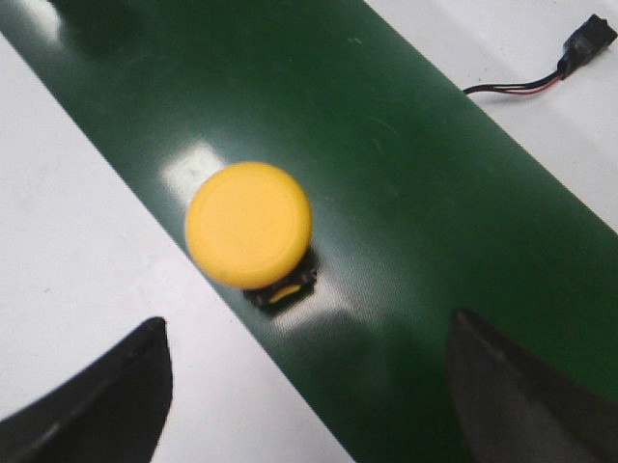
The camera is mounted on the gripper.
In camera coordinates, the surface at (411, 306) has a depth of 205 millimeters.
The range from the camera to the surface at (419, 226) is 213 millimeters.
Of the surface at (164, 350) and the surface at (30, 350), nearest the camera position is the surface at (164, 350).
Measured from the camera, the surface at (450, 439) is 193 millimeters away.
